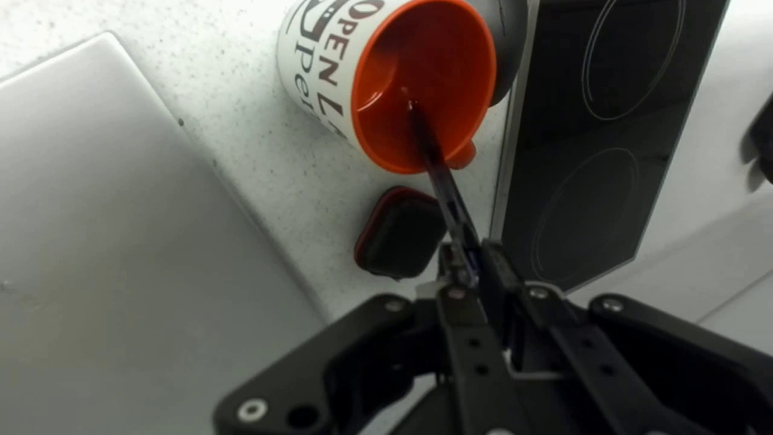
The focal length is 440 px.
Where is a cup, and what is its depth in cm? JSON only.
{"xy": [398, 64], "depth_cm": 27.3}
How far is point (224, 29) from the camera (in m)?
0.237
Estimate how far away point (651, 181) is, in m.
0.561
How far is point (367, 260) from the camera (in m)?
0.338
